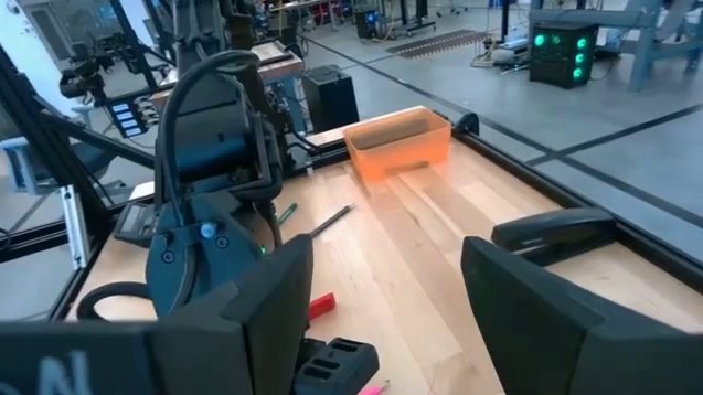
depth of the surface at 606,29
Options: 161.1 centimetres | 314.4 centimetres | 82.5 centimetres
314.4 centimetres
How far would I have to move to get from the surface at 606,262 to the surface at 267,135 in a straight line?
Options: 88.2 centimetres | 40.5 centimetres
40.5 centimetres
depth from camera for the surface at 267,135
Options: 15.7 centimetres | 9.7 centimetres | 25.7 centimetres
25.7 centimetres
How far back from the lens is the surface at 630,126?
Options: 240.0 centimetres | 139.2 centimetres
240.0 centimetres
For this image, determine the depth of the surface at 136,193.
Options: 77.7 centimetres | 119.2 centimetres
77.7 centimetres
The surface at 92,103 and the surface at 606,262: which of them is farther from the lens?
Options: the surface at 92,103 | the surface at 606,262
the surface at 92,103
From the camera, how far is the surface at 261,179?
Options: 90.7 centimetres | 46.2 centimetres | 12.0 centimetres | 23.5 centimetres
23.5 centimetres
